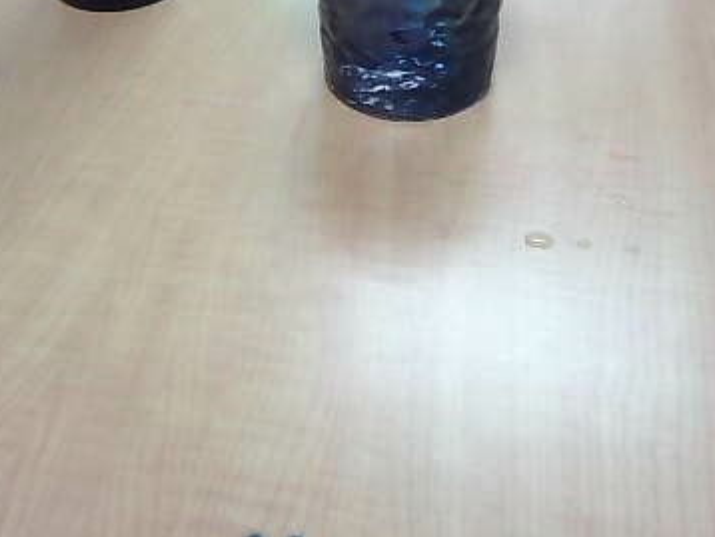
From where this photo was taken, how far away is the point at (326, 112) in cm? 36.9 centimeters
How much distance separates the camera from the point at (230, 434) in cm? 26.2 centimeters
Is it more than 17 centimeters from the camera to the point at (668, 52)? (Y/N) Y
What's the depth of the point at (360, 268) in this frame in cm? 30.6 centimeters
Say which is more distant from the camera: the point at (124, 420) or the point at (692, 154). the point at (692, 154)
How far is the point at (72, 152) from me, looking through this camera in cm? 35.4 centimeters
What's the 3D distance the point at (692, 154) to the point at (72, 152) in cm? 23.9 centimeters
